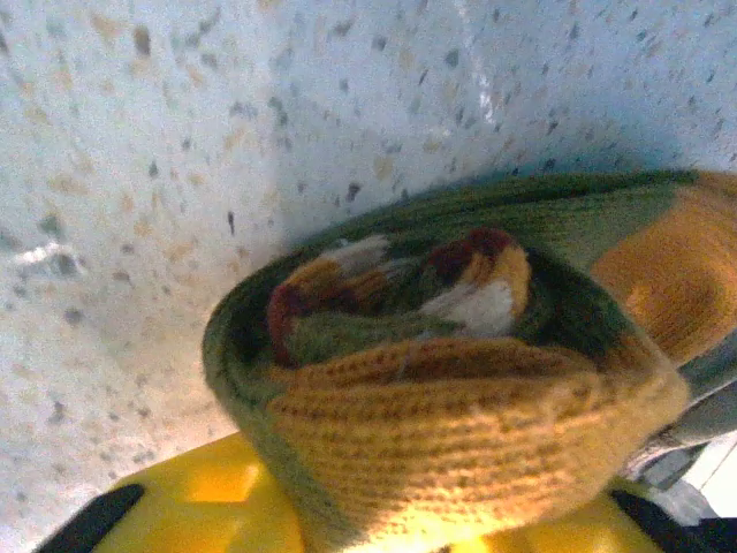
Prompt: Next: the surface at (121,295) or the olive green sock seen at (449,392), which is closer to the camera?
Response: The olive green sock seen at (449,392).

Prompt: Determine the distance from the olive green sock seen at (449,392) to the surface at (111,404). (Unit: cm) Round it. Spell it out.
Response: Six centimetres.

Prompt: How far from the surface at (196,153) is the surface at (518,494), in cm? Round it. Spell it out.
Response: Six centimetres.

Prompt: I want to know how far the surface at (111,404) is from the camera. (Unit: cm) Round it. Spell it out.
Response: Eight centimetres.

